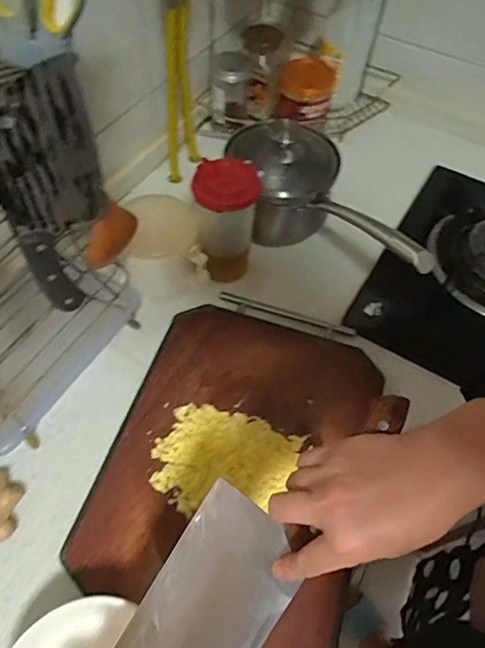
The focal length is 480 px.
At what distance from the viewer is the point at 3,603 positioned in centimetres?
50.0

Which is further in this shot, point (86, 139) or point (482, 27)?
point (482, 27)

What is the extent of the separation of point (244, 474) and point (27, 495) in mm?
253

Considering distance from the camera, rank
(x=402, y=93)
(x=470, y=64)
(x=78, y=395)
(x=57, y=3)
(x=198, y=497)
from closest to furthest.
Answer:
(x=57, y=3) → (x=198, y=497) → (x=78, y=395) → (x=470, y=64) → (x=402, y=93)

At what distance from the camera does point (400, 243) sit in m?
0.606

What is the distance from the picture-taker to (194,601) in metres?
0.365

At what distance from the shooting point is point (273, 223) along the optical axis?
749mm

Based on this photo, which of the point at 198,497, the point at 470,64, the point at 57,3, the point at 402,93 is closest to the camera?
the point at 57,3

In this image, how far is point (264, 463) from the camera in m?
0.552

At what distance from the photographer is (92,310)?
2.108ft

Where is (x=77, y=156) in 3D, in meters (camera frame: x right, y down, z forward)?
(-0.144, -0.145, 0.411)

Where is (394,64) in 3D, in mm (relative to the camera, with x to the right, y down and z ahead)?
(269, -462, 859)

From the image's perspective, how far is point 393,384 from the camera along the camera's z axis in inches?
25.35

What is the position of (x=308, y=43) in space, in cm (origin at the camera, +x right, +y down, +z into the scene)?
(12.8, -54.5, 93.1)

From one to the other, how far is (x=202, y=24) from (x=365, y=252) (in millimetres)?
467

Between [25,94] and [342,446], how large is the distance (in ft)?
1.120

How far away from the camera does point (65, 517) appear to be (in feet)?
1.756

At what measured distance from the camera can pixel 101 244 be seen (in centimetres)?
49.4

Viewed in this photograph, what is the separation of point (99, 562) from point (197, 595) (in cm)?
18.7

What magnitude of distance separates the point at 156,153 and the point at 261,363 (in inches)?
16.88

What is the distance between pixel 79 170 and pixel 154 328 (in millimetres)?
305

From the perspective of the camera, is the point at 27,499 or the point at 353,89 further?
the point at 353,89

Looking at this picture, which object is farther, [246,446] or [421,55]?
[421,55]
